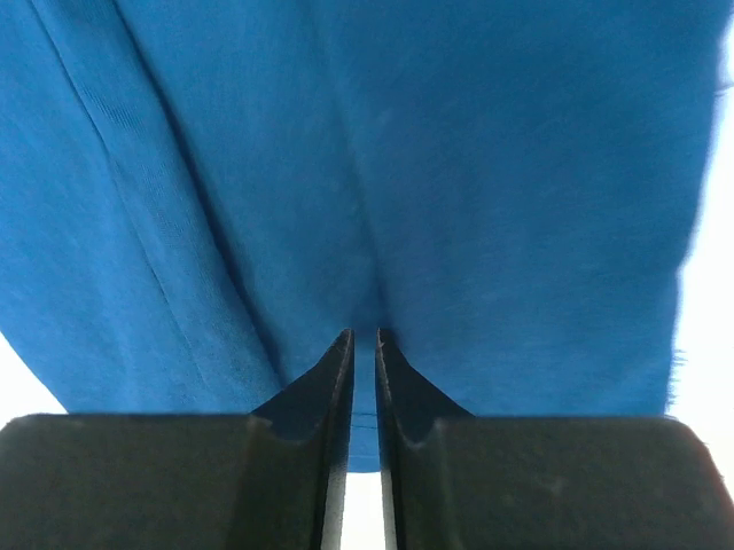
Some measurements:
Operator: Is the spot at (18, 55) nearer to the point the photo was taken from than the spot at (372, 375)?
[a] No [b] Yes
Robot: b
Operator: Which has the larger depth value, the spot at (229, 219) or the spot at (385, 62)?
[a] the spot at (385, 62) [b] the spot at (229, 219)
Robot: b
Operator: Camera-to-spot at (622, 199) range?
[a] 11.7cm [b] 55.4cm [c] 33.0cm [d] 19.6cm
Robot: a
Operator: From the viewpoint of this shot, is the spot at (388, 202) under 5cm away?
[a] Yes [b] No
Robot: b
